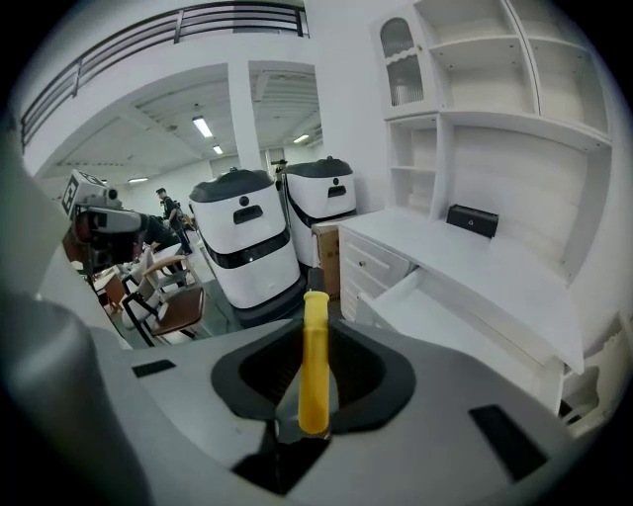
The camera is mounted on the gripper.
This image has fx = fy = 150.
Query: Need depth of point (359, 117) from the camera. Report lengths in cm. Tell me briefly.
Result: From the viewpoint of this photo, point (359, 117) is 95.3 cm away.
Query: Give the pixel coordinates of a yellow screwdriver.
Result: (315, 361)
